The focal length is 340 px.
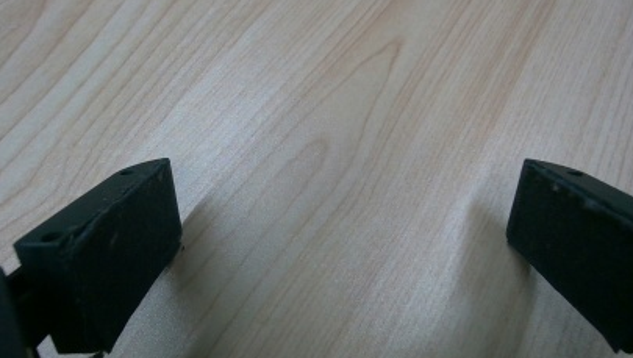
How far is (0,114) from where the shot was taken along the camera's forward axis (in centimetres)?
11.0

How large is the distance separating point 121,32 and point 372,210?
11.1 centimetres

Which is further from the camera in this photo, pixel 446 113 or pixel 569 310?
pixel 446 113

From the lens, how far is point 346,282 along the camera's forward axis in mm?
90

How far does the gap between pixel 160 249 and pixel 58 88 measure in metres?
0.080

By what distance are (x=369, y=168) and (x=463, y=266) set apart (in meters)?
0.038

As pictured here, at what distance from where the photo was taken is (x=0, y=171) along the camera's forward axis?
10.3 cm

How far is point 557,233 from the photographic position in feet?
0.222

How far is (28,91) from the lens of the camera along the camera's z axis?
4.48 inches

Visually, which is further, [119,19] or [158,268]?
[119,19]

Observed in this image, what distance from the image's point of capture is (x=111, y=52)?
0.394 ft

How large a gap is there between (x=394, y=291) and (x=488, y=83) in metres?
0.077

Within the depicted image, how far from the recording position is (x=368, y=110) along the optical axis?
4.37 inches

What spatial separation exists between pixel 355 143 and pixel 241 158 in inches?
1.40

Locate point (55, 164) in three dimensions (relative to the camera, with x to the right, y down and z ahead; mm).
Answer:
(-80, -4, 104)

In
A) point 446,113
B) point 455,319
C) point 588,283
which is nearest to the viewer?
point 588,283

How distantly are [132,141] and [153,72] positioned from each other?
2.7 centimetres

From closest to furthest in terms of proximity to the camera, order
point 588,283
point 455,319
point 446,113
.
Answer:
point 588,283, point 455,319, point 446,113

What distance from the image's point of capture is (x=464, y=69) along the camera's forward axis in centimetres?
11.7

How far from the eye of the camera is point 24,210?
0.322 ft

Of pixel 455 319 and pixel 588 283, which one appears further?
pixel 455 319

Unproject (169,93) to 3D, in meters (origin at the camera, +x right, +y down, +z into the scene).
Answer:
(-0.049, -0.029, 0.114)

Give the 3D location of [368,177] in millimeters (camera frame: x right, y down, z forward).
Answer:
(16, 0, 102)
